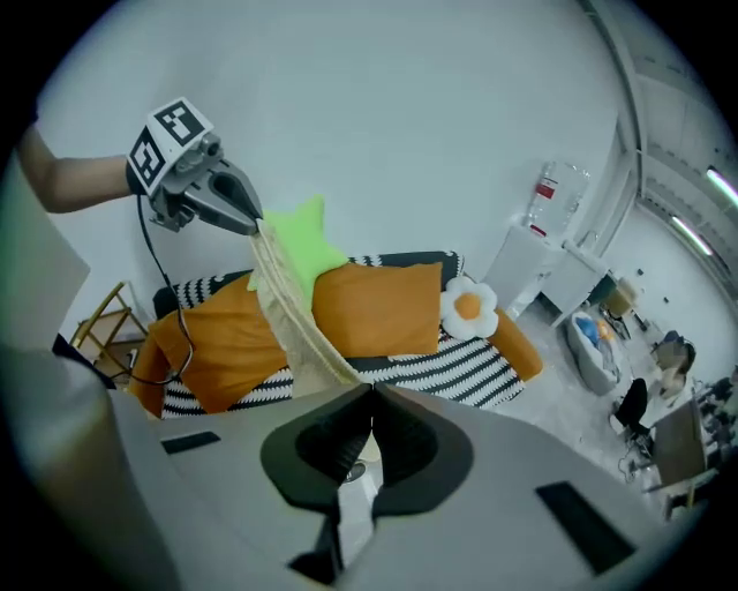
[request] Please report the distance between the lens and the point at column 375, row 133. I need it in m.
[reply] Approximately 0.467 meters.
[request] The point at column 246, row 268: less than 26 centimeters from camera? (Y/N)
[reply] N.
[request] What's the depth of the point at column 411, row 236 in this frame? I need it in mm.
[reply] Approximately 796 millimeters.
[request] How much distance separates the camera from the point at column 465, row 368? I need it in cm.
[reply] Approximately 69.8 centimeters.
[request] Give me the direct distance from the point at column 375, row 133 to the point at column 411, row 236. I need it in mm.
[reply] Approximately 460 millimeters.
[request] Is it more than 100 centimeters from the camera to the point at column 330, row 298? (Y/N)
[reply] N.
